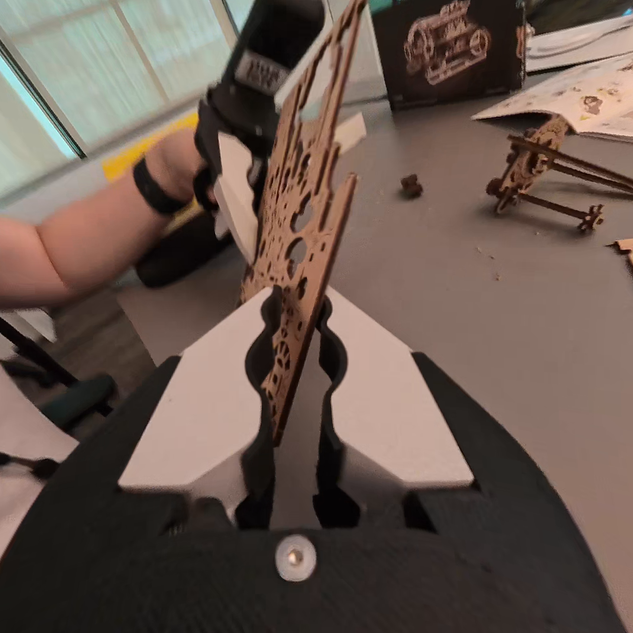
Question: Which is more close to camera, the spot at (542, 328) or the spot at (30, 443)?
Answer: the spot at (542, 328)

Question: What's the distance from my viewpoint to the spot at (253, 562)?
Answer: 49 mm

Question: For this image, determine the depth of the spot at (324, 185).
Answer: 138 mm

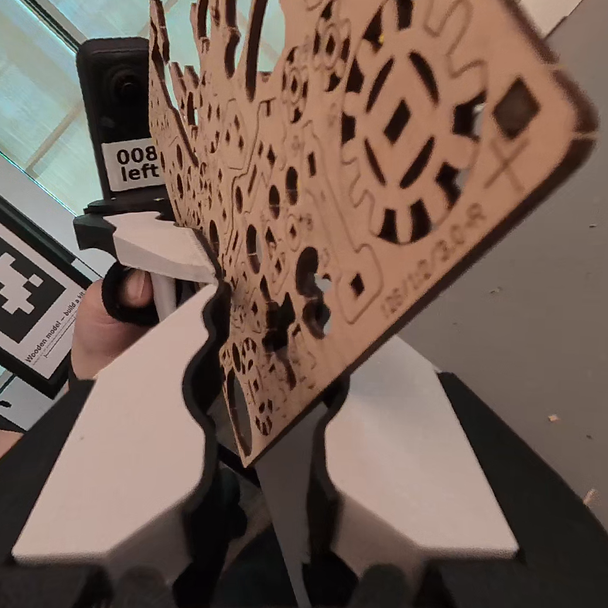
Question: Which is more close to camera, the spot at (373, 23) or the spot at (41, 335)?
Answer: the spot at (373, 23)

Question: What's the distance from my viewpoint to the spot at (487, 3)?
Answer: 49 mm

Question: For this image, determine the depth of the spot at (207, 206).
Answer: 158 mm

